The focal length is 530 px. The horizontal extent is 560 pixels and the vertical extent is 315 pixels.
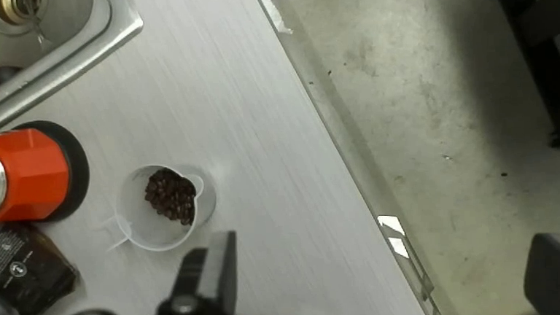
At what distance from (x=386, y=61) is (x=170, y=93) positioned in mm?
1019

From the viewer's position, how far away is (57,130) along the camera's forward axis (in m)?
0.623

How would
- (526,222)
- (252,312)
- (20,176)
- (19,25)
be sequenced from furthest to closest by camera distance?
(526,222)
(19,25)
(252,312)
(20,176)

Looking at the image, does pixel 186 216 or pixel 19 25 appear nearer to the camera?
pixel 186 216

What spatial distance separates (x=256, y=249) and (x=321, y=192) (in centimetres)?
9.7

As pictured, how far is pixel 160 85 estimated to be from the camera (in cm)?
60.2

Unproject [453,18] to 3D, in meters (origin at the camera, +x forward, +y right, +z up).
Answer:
(1.463, 0.466, 0.371)

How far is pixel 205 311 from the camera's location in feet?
0.367

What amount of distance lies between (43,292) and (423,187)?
1.139 m

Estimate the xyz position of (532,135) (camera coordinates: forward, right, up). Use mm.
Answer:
(1432, 671, 56)

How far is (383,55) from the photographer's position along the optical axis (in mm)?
1510

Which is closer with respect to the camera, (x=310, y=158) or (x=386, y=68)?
(x=310, y=158)

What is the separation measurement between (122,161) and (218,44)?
0.569ft

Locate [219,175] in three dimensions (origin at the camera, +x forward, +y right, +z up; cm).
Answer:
(59.2, -6.7, -2.0)

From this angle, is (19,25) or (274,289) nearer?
(274,289)

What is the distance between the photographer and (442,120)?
4.865ft

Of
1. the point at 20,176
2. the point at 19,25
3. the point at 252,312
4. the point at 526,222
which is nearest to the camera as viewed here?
the point at 20,176

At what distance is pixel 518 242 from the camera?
1455 millimetres

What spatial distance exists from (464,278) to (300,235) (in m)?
1.075

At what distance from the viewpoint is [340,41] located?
1536 mm

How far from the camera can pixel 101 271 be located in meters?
0.627

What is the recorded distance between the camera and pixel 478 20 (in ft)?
4.754

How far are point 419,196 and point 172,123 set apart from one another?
3.456ft
